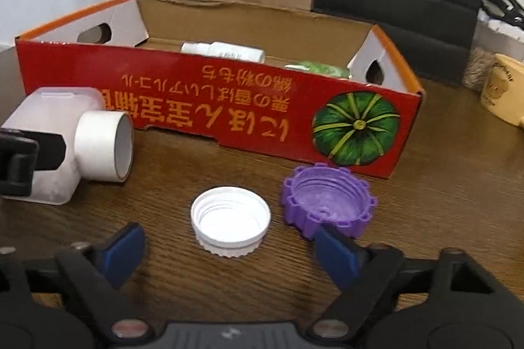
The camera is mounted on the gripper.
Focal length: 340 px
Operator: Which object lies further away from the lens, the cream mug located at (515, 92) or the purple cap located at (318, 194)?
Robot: the cream mug
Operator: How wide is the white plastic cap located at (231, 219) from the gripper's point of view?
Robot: 3.9cm
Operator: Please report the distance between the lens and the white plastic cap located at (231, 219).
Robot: 16.9cm
